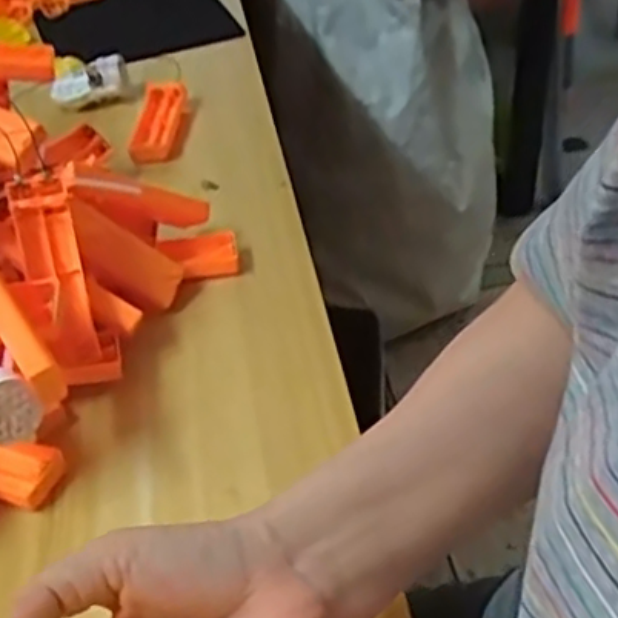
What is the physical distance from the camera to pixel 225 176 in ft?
2.288

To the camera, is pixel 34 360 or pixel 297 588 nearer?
pixel 297 588

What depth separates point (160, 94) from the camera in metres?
0.789

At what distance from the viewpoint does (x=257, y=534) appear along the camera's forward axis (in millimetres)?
315

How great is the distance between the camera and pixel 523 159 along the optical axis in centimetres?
183.8

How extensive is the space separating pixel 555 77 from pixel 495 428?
1.666m

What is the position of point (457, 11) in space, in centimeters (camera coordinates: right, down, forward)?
(24.1, -48.4, 148.5)

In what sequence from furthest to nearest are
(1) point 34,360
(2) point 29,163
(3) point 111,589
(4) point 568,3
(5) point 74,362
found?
(4) point 568,3 → (2) point 29,163 → (5) point 74,362 → (1) point 34,360 → (3) point 111,589

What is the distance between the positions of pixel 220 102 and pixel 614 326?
0.579 m

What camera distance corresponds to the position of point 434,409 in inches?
14.62

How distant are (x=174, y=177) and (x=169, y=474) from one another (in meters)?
0.308

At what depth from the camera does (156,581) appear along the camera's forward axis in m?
0.298

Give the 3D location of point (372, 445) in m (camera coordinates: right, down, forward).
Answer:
(0.026, 0.056, 0.360)

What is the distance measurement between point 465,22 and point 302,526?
1320 millimetres

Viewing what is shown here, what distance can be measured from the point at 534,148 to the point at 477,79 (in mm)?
397

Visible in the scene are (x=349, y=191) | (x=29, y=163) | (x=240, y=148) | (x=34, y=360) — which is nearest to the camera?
(x=34, y=360)

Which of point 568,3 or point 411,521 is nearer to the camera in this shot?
point 411,521

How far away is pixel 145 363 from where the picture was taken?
1.729ft

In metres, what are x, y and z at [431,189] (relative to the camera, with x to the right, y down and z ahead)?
(0.194, -0.188, 1.421)

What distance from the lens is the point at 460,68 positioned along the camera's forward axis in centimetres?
146.6

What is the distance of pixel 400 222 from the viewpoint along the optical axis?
1423 millimetres

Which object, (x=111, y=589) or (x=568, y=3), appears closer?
(x=111, y=589)

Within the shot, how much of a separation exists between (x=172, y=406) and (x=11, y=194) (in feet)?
0.501
